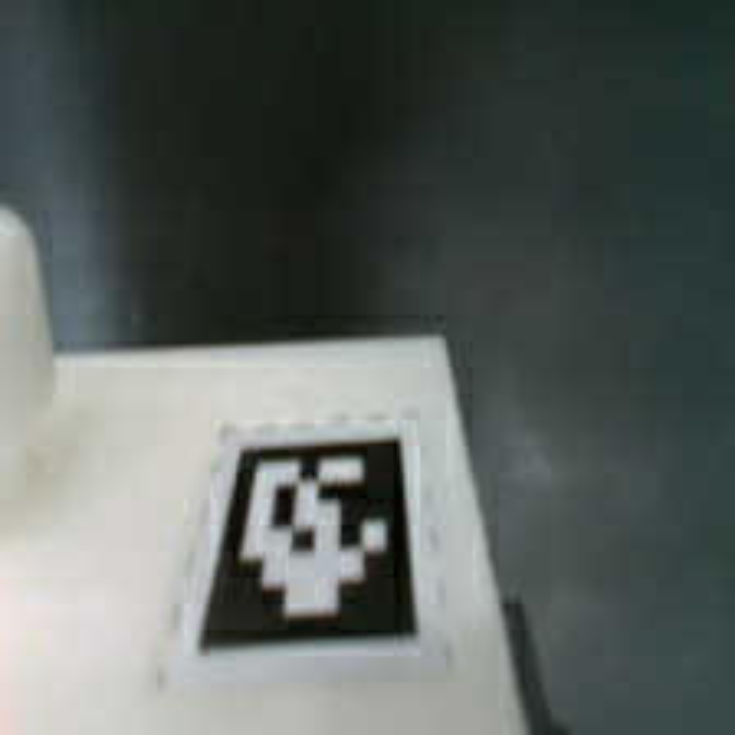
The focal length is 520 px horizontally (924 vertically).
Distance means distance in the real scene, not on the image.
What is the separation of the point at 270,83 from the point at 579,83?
70 millimetres

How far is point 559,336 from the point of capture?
0.434ft

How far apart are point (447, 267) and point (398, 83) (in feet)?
0.091

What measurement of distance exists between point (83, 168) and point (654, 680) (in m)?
0.177

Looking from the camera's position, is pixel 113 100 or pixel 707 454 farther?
pixel 707 454

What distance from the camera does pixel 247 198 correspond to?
125 mm

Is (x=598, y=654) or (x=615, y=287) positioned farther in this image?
(x=598, y=654)

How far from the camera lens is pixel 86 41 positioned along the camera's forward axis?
4.59 inches

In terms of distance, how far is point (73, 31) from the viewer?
11.6 cm

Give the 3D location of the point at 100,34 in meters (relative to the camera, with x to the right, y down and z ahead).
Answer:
(-0.061, -0.041, 0.116)

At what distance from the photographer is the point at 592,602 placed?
0.495 ft

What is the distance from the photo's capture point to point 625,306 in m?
0.130

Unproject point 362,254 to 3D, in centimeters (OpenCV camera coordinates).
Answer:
(-0.3, -1.5, 12.8)

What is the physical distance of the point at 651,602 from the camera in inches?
5.93

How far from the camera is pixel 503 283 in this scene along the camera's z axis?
0.424ft

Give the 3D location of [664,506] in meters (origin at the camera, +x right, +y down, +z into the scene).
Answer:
(0.080, 0.023, 0.144)

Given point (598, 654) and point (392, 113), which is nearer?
point (392, 113)

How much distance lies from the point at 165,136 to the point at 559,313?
0.323ft

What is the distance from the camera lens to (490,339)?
0.133 m

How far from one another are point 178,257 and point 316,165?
0.037m

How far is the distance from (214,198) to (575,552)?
0.111 meters
